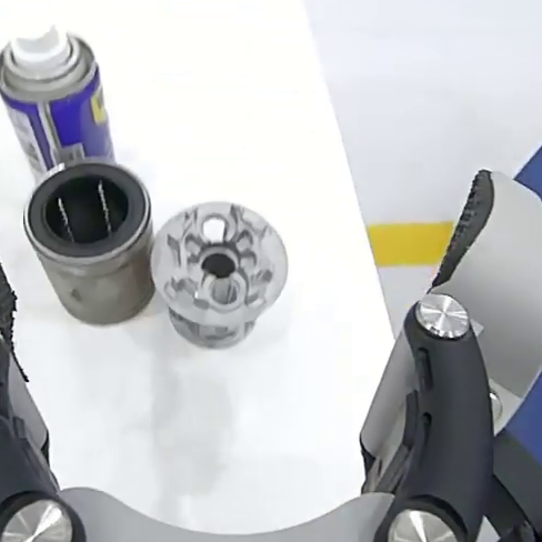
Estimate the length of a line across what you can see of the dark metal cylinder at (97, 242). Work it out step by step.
Actual size ≈ 4.4 cm
Opposite edges: (32, 245), (152, 241)
Apparent size = sqrt((152 - 32)^2 + (245 - 241)^2) = 120 px
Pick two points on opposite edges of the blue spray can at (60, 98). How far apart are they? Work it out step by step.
Actual size ≈ 4.0 cm
Opposite edges: (7, 111), (102, 89)
Apparent size = sqrt((102 - 7)^2 + (111 - 89)^2) = 98 px
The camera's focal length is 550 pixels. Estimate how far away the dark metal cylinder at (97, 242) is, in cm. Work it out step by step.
Depth = focal length * actual size / apparent size = 550 * 4.4 / 120 = 20.2 cm
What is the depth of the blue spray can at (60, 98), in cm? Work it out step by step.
Depth = focal length * actual size / apparent size = 550 * 4.0 / 98 = 22.4 cm
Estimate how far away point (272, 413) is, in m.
0.249
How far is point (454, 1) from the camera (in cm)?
153.4
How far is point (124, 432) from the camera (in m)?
0.241
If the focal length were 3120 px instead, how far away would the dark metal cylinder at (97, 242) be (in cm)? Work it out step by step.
Depth = focal length * actual size / apparent size = 3120 * 4.4 / 120 = 114.4 cm
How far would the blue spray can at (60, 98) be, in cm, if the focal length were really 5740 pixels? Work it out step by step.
Depth = focal length * actual size / apparent size = 5740 * 4.0 / 98 = 234.3 cm
